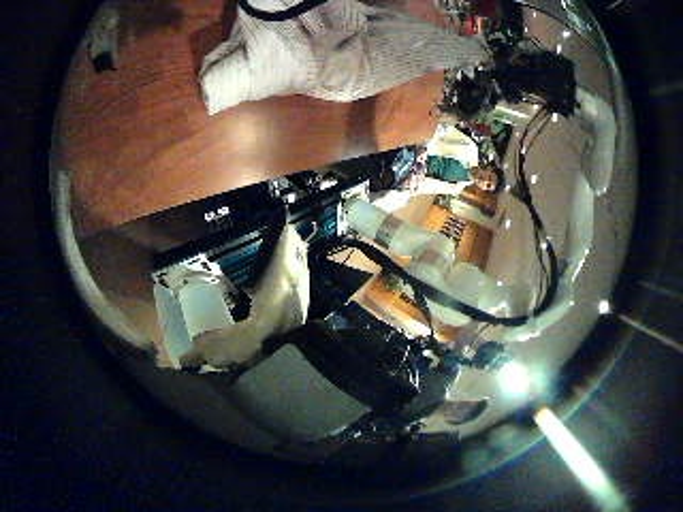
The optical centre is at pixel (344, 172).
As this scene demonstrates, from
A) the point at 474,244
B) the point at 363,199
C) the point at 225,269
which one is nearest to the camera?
the point at 225,269

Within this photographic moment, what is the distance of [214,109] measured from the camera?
114 millimetres

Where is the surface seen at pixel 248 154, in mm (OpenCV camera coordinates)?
(-122, -23, 188)

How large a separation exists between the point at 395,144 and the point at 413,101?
0.505 ft

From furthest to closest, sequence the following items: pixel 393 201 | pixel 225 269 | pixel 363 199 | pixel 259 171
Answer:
pixel 393 201 → pixel 363 199 → pixel 225 269 → pixel 259 171

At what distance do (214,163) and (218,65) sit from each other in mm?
117

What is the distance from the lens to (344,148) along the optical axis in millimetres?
315

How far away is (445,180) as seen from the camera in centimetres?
110.1

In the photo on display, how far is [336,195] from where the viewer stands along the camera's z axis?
0.429m

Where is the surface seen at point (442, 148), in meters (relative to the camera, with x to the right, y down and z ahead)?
(0.710, -0.176, 1.042)

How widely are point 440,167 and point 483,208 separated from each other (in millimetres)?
5841

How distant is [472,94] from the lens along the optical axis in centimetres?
21.7

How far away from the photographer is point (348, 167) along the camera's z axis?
1025 millimetres

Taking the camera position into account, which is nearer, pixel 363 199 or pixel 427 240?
pixel 427 240

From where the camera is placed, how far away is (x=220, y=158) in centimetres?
16.3

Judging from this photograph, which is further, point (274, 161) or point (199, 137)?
point (274, 161)

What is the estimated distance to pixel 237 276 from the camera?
0.896 ft

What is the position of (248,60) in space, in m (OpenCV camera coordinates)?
(-0.074, -0.087, 0.097)

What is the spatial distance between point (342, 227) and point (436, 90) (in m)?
0.680

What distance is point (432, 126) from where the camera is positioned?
0.690 m

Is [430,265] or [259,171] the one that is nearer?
[259,171]

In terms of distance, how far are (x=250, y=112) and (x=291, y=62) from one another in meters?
0.082

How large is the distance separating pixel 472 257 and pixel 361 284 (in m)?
6.011
